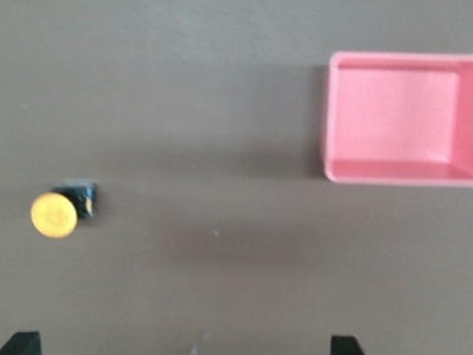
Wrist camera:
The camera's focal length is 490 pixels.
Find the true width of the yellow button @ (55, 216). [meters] 0.040 m
